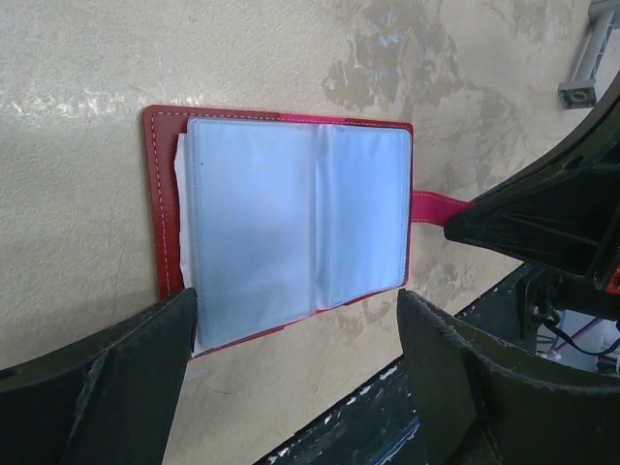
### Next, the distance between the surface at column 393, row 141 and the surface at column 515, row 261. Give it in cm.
24.7 centimeters.

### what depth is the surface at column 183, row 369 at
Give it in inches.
5.2 inches.

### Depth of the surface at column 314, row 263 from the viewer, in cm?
19.1 centimeters.

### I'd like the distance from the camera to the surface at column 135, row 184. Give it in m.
0.139 meters.

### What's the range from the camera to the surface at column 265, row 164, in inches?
6.5 inches.

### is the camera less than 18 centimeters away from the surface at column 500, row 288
No.

